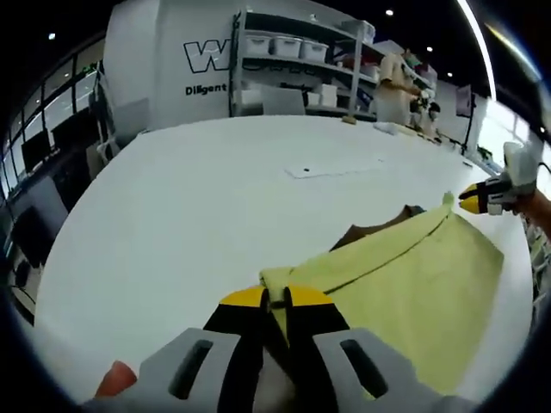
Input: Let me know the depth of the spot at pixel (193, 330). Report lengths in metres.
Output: 0.057 meters.
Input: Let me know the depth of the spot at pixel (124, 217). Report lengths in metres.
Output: 0.186 meters.
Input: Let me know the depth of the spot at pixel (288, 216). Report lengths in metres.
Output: 0.211 meters.
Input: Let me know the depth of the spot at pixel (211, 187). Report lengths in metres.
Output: 0.255 meters.
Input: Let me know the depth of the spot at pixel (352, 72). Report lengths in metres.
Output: 1.708 meters.
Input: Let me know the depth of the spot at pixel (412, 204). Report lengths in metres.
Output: 0.249 meters.
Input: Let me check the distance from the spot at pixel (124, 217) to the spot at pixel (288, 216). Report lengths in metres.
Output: 0.229 meters.
